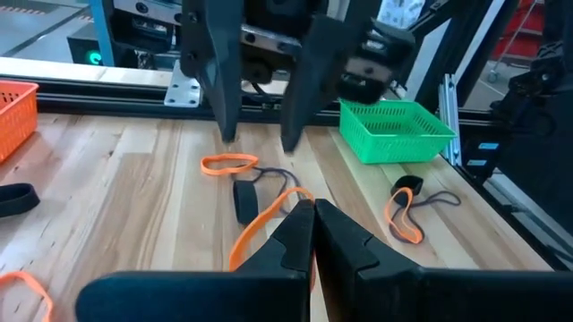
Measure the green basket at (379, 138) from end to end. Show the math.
Physical size ≈ 16.6 cm
Opposite edges: (340, 131), (453, 131)
Size in the image = 453 - 340 = 113 px
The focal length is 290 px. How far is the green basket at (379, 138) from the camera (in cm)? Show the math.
Depth = focal length × physical size / size in the image = 290 × 16.6 / 113 = 42.6 cm
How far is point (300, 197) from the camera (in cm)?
34.9
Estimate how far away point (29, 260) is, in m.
0.236
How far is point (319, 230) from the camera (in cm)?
8.6
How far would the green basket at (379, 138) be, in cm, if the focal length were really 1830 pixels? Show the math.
Depth = focal length × physical size / size in the image = 1830 × 16.6 / 113 = 268.8 cm
